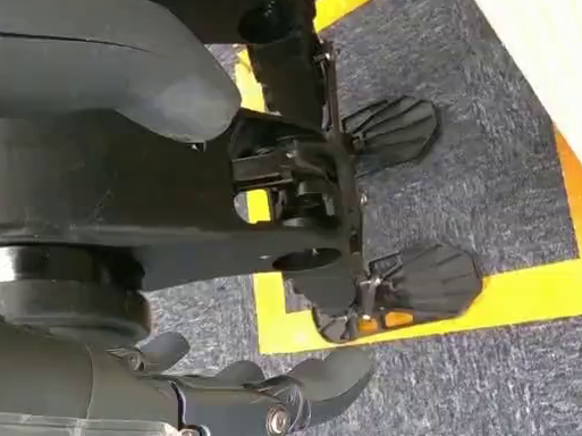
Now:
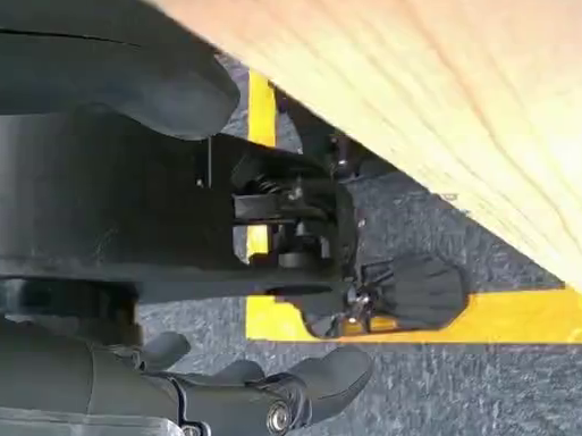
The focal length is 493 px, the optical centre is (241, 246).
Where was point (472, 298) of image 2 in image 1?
[486, 280]
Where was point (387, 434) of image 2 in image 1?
[417, 434]
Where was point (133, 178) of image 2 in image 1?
[125, 143]
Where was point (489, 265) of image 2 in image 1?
[499, 244]
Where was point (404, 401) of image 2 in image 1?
[430, 397]
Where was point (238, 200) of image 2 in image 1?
[236, 163]
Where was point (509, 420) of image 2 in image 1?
[543, 402]
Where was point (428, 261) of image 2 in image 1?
[436, 249]
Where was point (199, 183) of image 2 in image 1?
[194, 147]
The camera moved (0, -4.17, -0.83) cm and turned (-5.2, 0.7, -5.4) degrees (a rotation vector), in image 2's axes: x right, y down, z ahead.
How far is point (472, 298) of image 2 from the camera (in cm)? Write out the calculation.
In image 1: (486, 280)
Lens distortion: small
Without the rotation = (486, 280) rotated by (5.2, -0.7, 5.4) degrees = (475, 258)
Disparity in y = 258 − 298 = -40 px
Pixels from centre = 258 − 246 = 12 px
Depth = (focal length × move down − pixels from centre × move ahead) ÷ disparity = (493 × (-4.17) − 12 × (-0.83)) ÷ (-40) = (-2055.81 − (-9.96)) ÷ (-40) = -2045.85 ÷ (-40) = 51.1 cm
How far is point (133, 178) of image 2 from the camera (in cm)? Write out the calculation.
In image 1: (125, 143)
Lens distortion: small
Without the rotation = (125, 143) rotated by (5.2, -0.7, 5.4) degrees = (128, 84)
Disparity in y = 84 − 178 = -94 px
Pixels from centre = 84 − 246 = -162 px
Depth = (focal length × move down − pixels from centre × move ahead) ÷ disparity = (493 × (-4.17) − (-162) × (-0.83)) ÷ (-94) = (-2055.81 − 134.46) ÷ (-94) = -2190.27 ÷ (-94) = 23.3 cm
